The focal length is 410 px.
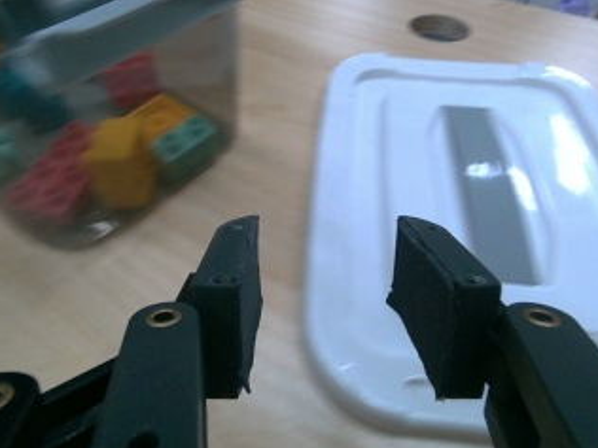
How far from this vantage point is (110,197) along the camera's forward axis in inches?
7.69

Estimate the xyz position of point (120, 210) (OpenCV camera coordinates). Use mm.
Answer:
(-88, -6, 200)

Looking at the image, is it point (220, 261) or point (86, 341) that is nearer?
point (220, 261)

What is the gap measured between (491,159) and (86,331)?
0.699 ft

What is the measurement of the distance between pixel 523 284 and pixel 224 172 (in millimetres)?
155

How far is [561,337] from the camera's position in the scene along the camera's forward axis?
0.064 metres

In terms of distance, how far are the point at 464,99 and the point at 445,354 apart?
23.4cm

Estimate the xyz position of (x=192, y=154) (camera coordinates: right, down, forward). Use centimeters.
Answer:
(-5.5, -3.6, 21.1)

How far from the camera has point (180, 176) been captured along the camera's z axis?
21.3 centimetres

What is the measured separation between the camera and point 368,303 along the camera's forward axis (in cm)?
16.6

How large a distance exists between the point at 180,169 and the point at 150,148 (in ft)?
0.059

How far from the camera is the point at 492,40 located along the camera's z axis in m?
0.326

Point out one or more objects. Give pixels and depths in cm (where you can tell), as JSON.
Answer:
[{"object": "bin", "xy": [84, 103]}, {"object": "lid", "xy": [500, 188], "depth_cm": 20.8}]

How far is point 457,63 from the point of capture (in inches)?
11.35

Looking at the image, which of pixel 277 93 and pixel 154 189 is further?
pixel 277 93

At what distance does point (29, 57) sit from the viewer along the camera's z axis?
10.2 cm

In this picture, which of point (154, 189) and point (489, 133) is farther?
point (489, 133)

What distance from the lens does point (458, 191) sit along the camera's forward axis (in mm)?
203
